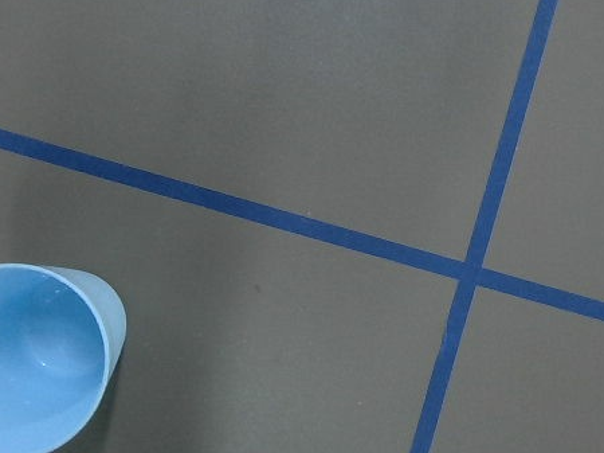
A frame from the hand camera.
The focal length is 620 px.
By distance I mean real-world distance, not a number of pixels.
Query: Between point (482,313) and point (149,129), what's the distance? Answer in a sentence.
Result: It comes to 0.204m.
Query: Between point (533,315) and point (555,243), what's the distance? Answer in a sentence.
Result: It comes to 0.041m.
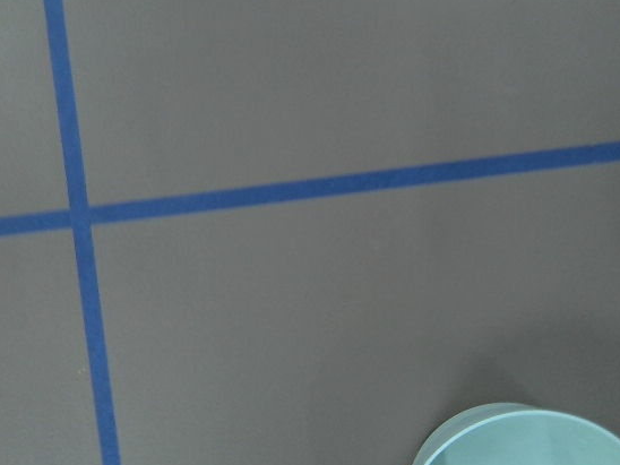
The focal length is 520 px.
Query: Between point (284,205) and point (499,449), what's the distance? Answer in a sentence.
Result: It comes to 0.171m.
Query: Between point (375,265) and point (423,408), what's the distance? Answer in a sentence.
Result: It comes to 0.081m.
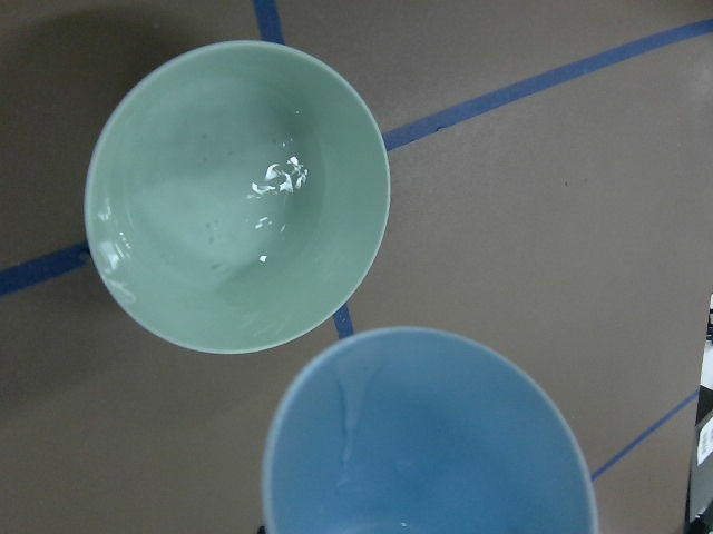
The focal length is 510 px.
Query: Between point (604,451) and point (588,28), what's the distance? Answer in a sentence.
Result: It comes to 0.336m.
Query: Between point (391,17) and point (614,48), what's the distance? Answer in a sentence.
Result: It comes to 0.207m.
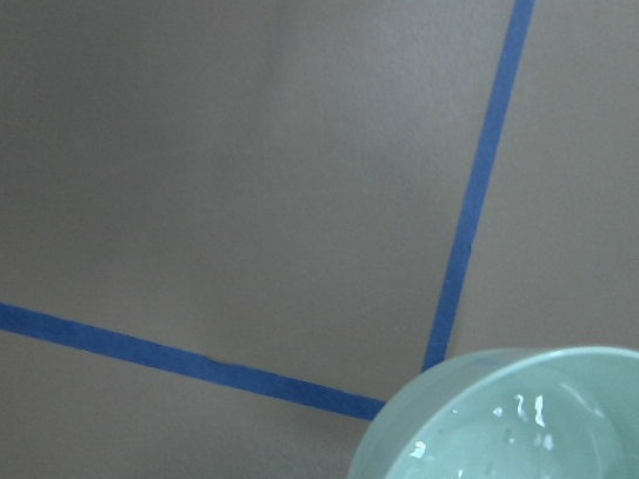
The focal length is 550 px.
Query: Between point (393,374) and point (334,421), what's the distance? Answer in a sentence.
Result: It comes to 0.033m.
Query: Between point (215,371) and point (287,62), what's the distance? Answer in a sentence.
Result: It comes to 0.132m.
